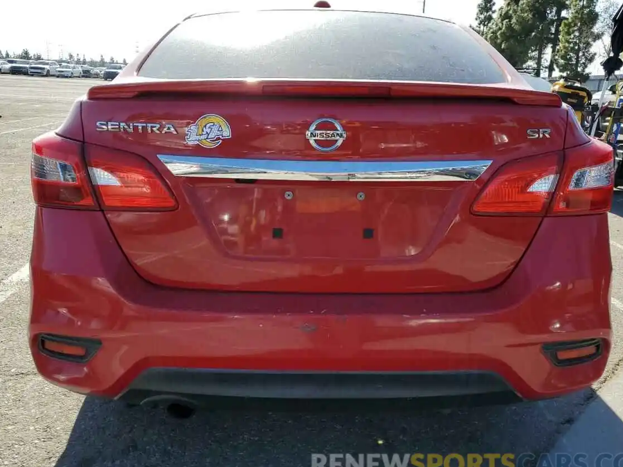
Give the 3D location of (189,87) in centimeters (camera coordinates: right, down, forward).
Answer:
(-37, -44, 172)

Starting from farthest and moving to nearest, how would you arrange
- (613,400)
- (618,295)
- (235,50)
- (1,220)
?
1. (1,220)
2. (618,295)
3. (613,400)
4. (235,50)

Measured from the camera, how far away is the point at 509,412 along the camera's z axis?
257 centimetres

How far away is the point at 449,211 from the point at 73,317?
120cm

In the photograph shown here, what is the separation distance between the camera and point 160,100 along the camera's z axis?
174 centimetres

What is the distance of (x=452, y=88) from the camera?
176 centimetres

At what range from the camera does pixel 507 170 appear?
1737 millimetres

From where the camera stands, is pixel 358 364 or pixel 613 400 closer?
pixel 358 364

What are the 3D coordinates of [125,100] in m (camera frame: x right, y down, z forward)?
(-0.58, -0.41, 1.76)

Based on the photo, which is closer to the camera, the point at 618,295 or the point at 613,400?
the point at 613,400

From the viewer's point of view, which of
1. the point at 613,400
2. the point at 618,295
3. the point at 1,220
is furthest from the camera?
the point at 1,220

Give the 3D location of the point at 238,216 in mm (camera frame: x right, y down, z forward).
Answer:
(-221, -52, 1722)

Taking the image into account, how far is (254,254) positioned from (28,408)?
1.47 metres

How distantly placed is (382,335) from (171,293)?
0.66 metres

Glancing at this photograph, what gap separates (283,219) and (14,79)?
55.8m

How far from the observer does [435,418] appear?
2502 mm

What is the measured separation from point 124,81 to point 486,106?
1199 millimetres

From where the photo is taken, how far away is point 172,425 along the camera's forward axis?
240 centimetres

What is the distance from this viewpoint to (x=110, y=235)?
5.79ft

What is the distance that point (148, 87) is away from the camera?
1738 millimetres

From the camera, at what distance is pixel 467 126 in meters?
1.72

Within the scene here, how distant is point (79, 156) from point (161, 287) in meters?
0.48

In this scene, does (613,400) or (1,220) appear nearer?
(613,400)
